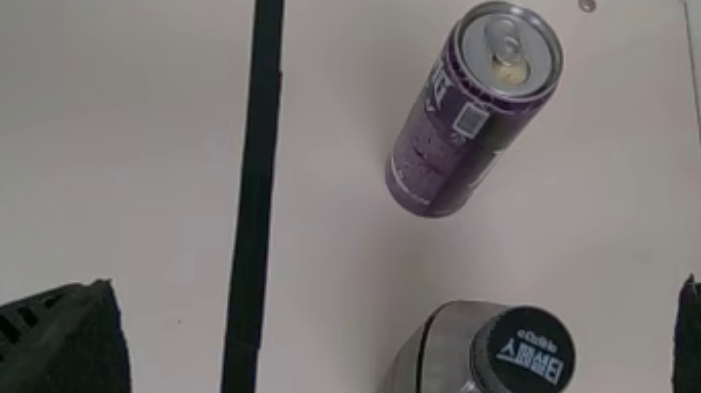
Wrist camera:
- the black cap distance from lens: 13 inches
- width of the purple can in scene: 2 inches
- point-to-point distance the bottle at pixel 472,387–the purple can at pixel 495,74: 6 inches
